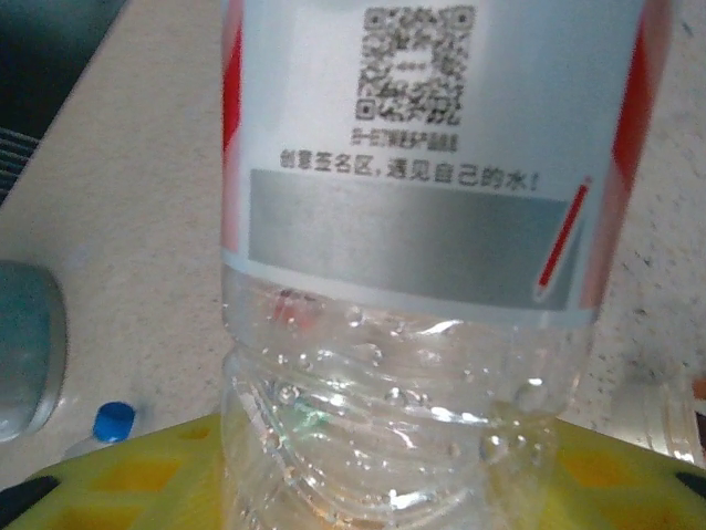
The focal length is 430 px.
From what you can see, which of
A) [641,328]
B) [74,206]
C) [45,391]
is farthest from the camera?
[74,206]

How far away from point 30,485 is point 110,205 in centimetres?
47.8

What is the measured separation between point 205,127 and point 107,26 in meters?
0.256

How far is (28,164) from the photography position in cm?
61.6

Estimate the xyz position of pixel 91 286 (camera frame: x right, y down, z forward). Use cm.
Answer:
(-29.0, 2.3, 47.7)

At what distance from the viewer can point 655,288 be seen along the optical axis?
19.2 cm

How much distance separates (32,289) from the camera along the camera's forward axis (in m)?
0.494

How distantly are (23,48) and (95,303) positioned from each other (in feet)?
1.012

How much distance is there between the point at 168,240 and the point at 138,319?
0.278 ft

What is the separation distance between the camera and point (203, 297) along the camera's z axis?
1.206 ft

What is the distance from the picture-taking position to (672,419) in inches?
6.35

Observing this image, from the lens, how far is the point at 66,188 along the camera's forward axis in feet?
1.766

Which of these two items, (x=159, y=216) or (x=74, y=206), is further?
(x=74, y=206)

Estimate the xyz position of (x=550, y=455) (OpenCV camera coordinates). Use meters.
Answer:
(0.032, 0.031, 0.069)

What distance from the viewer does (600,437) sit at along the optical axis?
0.074 metres

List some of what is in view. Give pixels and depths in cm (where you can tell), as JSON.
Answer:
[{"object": "blue cap", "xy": [113, 422], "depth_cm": 36.0}, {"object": "clear bottle", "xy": [419, 277]}]

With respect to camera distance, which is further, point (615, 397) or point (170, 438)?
point (615, 397)

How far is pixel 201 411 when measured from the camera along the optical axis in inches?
13.89
